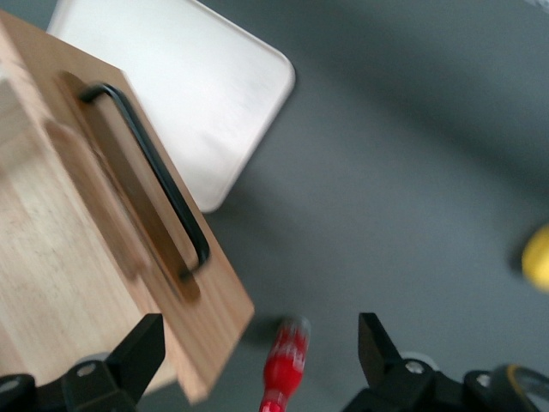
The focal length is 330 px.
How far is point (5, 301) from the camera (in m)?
0.37
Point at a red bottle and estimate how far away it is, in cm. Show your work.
Position in the image: (283, 372)
Endpoints: (267, 362), (303, 368)
Size in pixels = sqrt((303 - 267)**2 + (368 - 362)**2) = 36 px
Real size ~ 4.8 cm
Distance = focal length * real size / size in pixels = 330 * 4.8 / 36 = 44.0 cm
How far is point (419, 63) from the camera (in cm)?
45.0
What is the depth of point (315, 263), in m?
0.52
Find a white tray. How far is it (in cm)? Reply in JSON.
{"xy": [210, 85], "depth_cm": 50.4}
